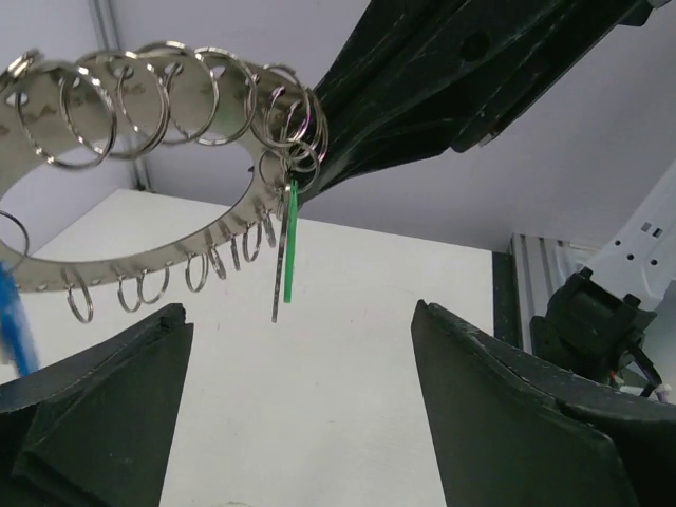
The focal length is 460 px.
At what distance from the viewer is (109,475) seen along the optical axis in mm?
84

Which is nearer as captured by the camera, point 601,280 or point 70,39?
point 601,280

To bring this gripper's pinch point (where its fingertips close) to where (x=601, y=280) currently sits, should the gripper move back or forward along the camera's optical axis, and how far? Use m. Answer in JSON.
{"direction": "forward", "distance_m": 0.326}

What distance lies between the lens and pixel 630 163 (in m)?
0.72

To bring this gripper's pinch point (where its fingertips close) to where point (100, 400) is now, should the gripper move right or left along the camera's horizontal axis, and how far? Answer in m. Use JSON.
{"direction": "left", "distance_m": 0.033}

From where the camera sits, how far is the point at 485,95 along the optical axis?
17.6 centimetres

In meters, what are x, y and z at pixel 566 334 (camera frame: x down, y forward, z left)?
(0.088, 0.509, -0.247)

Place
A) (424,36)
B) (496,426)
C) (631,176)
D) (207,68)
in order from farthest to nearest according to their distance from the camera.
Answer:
(631,176)
(424,36)
(207,68)
(496,426)

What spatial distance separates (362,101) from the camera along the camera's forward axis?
158mm

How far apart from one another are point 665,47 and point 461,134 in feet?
1.98

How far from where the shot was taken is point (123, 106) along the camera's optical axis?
11.0 centimetres

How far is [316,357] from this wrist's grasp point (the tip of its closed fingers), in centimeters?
42.6

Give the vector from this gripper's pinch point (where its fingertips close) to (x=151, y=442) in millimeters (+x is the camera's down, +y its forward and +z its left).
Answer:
(25, -42, 34)

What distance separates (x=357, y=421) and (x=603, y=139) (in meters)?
0.56

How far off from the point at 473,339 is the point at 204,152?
78.7 centimetres

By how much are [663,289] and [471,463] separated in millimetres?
456

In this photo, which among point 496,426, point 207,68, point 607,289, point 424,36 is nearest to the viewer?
point 496,426

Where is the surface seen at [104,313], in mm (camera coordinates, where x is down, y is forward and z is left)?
(80, 592, 313)

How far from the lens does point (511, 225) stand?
0.82 metres

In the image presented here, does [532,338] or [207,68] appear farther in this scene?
[532,338]

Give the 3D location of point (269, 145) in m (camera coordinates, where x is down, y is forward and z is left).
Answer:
(-0.034, 0.144, 0.022)

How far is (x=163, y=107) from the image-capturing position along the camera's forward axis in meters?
0.12

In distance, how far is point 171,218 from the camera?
2.576 feet

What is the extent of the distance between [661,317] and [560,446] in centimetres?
72.8

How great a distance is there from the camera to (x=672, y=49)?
61.9 centimetres

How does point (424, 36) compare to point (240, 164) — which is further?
point (240, 164)

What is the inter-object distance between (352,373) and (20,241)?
0.54 meters
